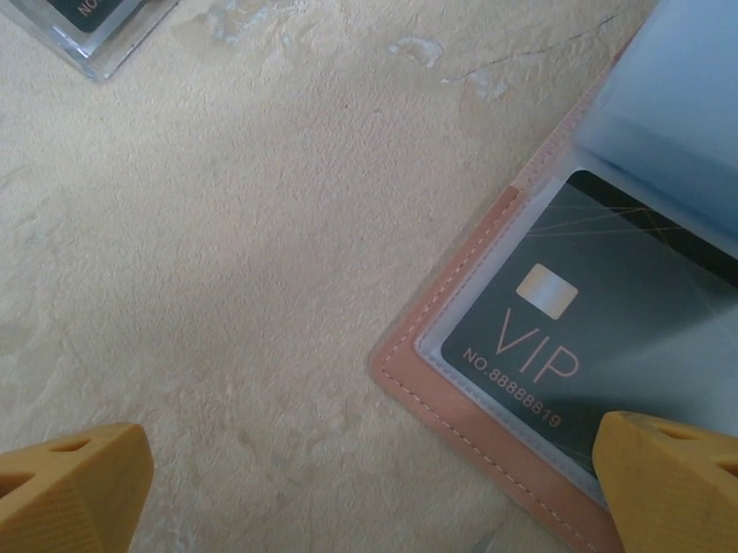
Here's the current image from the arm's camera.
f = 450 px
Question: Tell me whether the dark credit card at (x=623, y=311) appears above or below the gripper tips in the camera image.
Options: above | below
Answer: above

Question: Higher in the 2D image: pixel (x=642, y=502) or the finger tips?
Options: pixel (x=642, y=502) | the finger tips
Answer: the finger tips

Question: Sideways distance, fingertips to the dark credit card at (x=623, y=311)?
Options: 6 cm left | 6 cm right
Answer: 6 cm right

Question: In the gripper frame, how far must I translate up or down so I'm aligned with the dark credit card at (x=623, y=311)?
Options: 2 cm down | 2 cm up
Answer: 2 cm up

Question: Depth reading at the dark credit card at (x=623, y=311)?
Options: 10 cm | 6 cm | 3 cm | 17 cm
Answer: 10 cm

